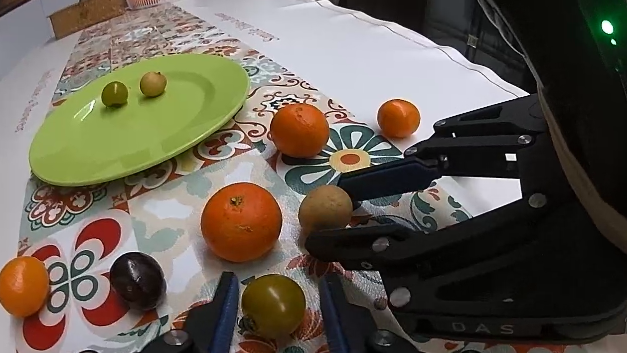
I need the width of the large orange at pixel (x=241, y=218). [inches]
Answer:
Approximately 1.5 inches
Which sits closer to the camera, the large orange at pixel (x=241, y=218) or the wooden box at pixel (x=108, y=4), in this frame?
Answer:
The large orange
